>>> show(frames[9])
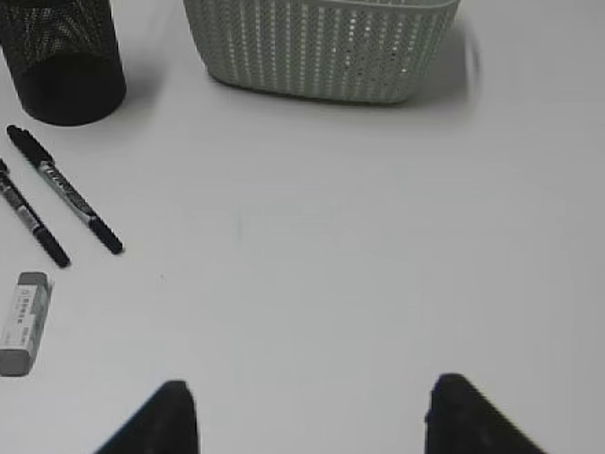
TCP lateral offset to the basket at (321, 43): right 0.011 m
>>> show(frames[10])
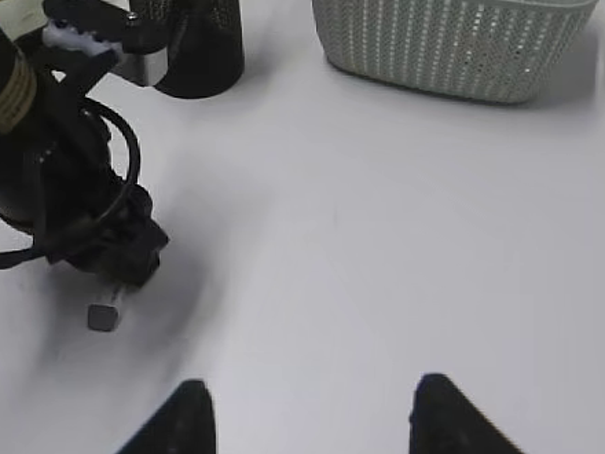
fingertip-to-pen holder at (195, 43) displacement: left 0.074 m, then up 0.036 m, then forward 0.391 m
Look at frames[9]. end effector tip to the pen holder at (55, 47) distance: 0.401 m
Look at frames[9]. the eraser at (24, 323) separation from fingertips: 0.293 m
